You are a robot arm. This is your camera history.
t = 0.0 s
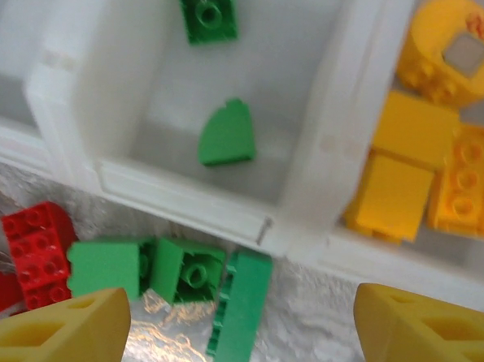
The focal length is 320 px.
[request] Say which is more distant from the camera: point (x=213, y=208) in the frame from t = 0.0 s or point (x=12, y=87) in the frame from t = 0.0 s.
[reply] That would be point (x=12, y=87) in the frame from t = 0.0 s.
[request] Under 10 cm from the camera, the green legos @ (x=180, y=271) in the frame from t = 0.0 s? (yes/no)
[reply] No
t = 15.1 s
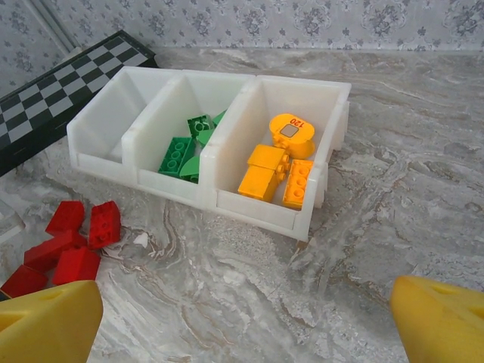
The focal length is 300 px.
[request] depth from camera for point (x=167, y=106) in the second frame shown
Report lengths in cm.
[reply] 40.7 cm, roughly.
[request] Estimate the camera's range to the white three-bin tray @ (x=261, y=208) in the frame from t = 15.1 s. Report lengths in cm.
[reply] That's 30.9 cm.
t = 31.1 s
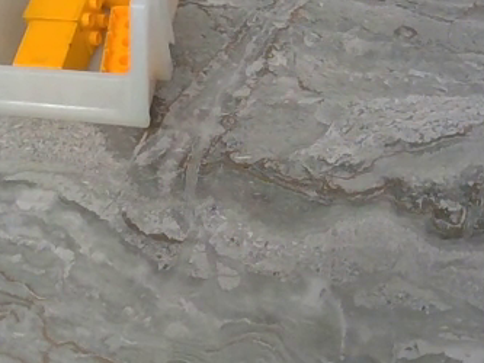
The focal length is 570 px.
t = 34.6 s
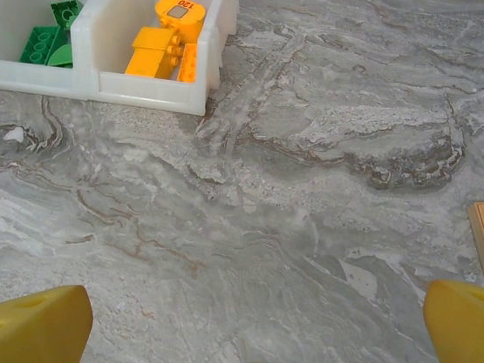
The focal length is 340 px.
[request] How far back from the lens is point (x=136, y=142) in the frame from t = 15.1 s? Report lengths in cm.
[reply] The depth is 37.1 cm.
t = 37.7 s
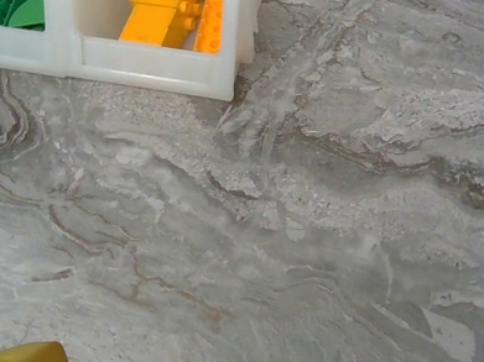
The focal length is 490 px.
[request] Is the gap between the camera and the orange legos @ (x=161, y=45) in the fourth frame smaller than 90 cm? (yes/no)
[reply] Yes
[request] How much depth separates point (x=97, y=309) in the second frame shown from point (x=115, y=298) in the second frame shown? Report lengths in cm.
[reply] by 24.1 cm
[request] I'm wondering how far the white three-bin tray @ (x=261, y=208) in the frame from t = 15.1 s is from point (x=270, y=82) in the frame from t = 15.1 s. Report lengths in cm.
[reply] Just about 16.6 cm.
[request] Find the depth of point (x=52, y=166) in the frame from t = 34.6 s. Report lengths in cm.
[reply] Close to 33.5 cm.
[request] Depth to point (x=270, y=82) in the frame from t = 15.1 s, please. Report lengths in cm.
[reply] 37.2 cm or so.
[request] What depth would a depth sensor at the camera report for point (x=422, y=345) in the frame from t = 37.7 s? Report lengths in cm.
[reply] That's 25.8 cm.
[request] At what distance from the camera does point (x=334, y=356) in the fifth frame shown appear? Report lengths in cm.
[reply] Somewhere near 26.2 cm.
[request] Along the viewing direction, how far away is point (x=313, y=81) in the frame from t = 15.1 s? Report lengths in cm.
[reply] That's 35.2 cm.
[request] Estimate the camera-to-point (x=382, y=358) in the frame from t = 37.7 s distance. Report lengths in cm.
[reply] Close to 25.8 cm.
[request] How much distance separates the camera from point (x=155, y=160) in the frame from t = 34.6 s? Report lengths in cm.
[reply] About 33.2 cm.
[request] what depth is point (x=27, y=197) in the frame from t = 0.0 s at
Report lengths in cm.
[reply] Looks like 21.1 cm.
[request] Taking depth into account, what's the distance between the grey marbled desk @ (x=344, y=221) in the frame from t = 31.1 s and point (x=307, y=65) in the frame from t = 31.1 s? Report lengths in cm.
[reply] 11.4 cm
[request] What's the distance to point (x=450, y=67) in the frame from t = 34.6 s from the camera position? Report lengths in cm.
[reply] Maybe 36.9 cm.
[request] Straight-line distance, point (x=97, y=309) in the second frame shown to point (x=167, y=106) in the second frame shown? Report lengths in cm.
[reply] 35.1 cm
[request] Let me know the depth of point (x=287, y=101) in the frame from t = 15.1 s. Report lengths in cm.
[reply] Depth: 37.7 cm.
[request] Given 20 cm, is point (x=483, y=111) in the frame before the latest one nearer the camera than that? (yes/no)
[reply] No
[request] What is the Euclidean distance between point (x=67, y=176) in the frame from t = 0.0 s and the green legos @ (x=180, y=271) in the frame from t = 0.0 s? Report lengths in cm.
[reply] Just about 8.2 cm.
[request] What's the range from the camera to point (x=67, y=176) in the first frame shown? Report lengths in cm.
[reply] 17.1 cm from the camera.
